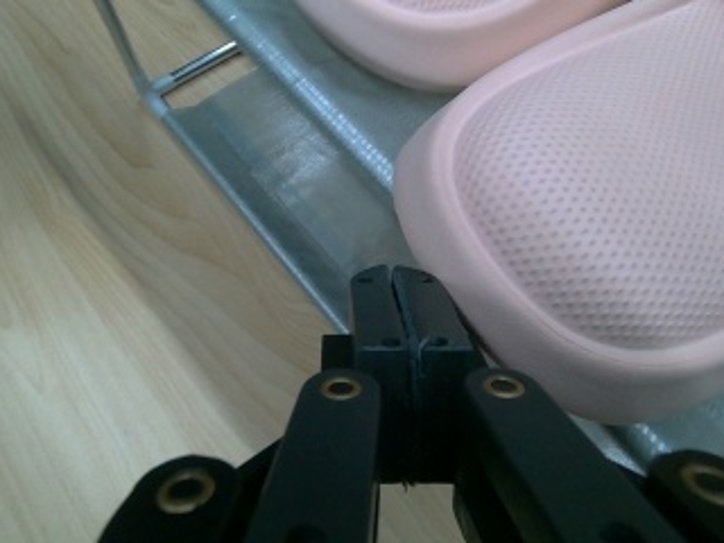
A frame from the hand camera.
Prompt: Which is more close to camera, the surface at (218, 84) or the surface at (272, 78)?
(1) the surface at (272, 78)
(2) the surface at (218, 84)
Response: (1) the surface at (272, 78)

Prompt: Distance of the surface at (28, 188) relative to the surface at (541, 431)?
(1) 0.254 metres
(2) 0.386 metres
(3) 0.586 metres
(4) 0.167 metres
Response: (2) 0.386 metres

Prompt: Now find how far the surface at (218, 84) is from the surface at (437, 152).
(1) 0.146 metres
(2) 0.215 metres
(3) 0.318 metres
(4) 0.099 metres
Response: (3) 0.318 metres

Prompt: The surface at (39, 469) — depth?
(1) 0.156 metres
(2) 0.474 metres
(3) 0.272 metres
(4) 0.090 metres
Response: (3) 0.272 metres

Prompt: Along the viewing direction, how far away is the surface at (134, 141)?
(1) 1.101 metres
(2) 0.357 metres
(3) 0.627 metres
(4) 0.203 metres
Response: (2) 0.357 metres

